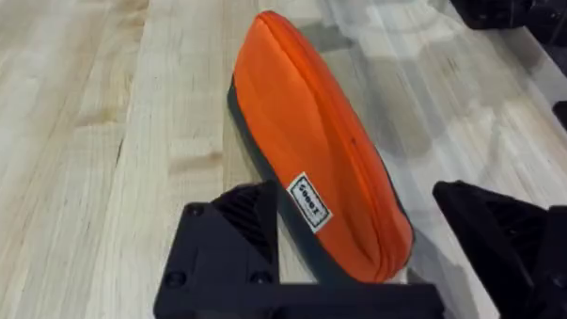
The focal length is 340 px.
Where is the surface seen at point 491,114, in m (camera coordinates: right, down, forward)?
(0.199, -0.043, 0.332)

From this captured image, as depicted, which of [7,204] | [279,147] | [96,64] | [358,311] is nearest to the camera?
[358,311]

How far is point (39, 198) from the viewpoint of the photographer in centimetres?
27.3

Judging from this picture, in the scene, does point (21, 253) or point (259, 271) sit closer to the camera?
point (259, 271)

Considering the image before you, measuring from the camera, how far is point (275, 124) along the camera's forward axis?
24.5 centimetres

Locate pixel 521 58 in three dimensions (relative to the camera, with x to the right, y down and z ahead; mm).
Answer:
(260, -110, 379)

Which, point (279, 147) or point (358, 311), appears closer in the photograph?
point (358, 311)

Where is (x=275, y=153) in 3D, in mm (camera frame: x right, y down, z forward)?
(-6, -4, 252)

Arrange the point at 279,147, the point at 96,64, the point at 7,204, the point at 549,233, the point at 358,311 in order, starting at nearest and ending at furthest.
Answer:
1. the point at 358,311
2. the point at 549,233
3. the point at 279,147
4. the point at 7,204
5. the point at 96,64

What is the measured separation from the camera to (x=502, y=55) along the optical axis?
38.3 cm

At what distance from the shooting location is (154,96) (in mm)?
338

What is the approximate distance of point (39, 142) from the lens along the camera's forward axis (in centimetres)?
30.4

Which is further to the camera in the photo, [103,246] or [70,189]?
[70,189]

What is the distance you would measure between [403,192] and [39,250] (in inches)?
11.13

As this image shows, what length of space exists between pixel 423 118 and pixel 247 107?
170mm

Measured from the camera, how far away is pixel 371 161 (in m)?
0.188

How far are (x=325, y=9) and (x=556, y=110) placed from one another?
0.268 meters

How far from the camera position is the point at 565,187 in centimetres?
28.6

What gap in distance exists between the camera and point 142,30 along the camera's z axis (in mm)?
398

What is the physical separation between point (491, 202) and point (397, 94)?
0.221 m

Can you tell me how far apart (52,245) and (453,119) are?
1.167 feet

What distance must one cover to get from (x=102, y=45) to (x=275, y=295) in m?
0.385

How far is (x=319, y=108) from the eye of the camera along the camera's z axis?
204 mm
